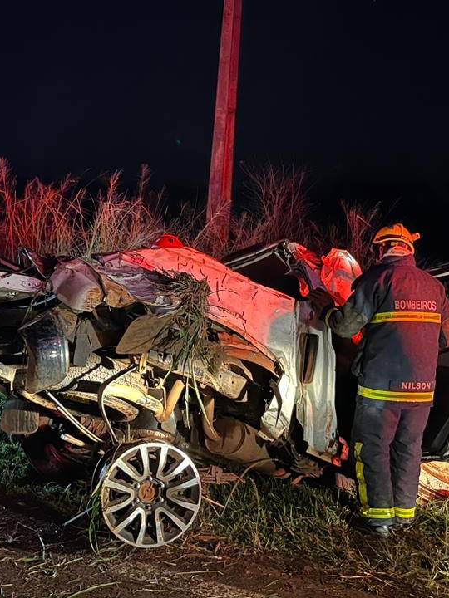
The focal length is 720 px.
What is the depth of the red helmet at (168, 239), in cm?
506.2
